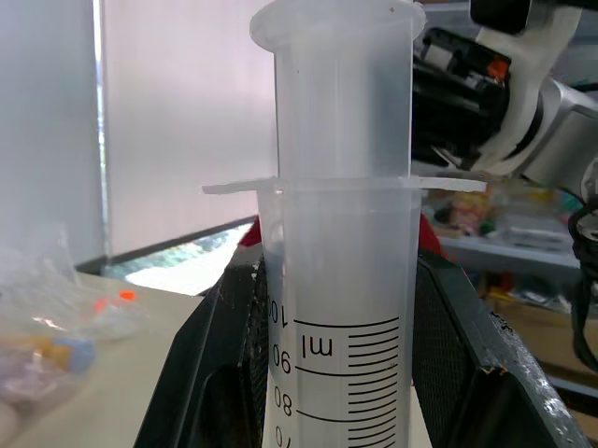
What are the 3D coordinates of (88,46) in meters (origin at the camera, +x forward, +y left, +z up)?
(0.812, 0.470, 0.409)

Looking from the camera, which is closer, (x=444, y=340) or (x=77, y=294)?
(x=444, y=340)

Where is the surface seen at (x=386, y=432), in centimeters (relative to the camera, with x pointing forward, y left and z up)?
(8.4, -2.0, -4.7)

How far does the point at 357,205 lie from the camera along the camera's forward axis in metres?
0.076

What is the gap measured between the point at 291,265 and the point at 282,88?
40 mm

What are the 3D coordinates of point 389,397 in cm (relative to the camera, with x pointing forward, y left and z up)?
(8.2, -2.1, -3.8)

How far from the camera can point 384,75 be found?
78 millimetres

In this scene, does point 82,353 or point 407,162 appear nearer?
point 407,162

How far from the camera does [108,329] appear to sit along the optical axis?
1.469 feet

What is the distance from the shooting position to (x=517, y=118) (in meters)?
0.204

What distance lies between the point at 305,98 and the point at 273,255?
0.116 feet

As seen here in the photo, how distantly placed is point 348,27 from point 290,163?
0.101 ft

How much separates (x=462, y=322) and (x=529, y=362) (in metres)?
0.012

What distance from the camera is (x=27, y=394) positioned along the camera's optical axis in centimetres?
31.8

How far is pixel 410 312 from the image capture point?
0.083 meters

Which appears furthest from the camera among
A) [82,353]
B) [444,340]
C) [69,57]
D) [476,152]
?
[69,57]

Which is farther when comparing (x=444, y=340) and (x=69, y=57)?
(x=69, y=57)

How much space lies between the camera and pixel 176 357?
62mm

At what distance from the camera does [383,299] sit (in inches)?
3.10

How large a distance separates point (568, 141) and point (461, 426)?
22.1cm

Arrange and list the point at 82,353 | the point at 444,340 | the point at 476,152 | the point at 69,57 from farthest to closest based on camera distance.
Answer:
the point at 69,57 > the point at 82,353 > the point at 476,152 > the point at 444,340

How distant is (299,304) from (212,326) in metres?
0.021

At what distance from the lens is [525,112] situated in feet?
0.661
